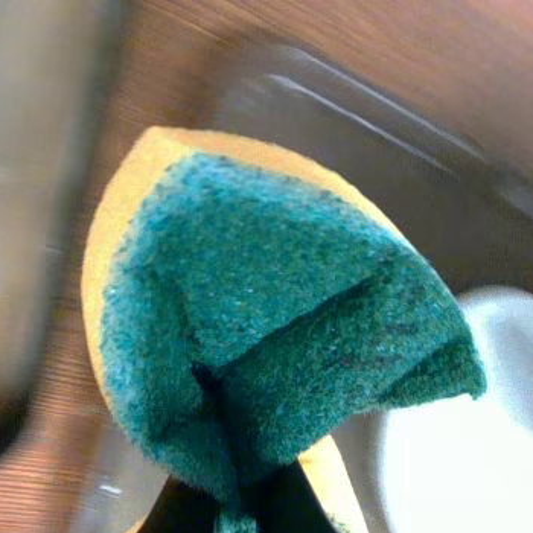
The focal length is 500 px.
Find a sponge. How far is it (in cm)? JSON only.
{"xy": [276, 325], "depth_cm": 7.5}
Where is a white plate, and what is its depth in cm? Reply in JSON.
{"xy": [478, 486], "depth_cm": 30.9}
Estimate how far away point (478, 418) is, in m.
0.313
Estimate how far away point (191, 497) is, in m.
0.066
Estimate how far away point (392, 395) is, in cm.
7.6
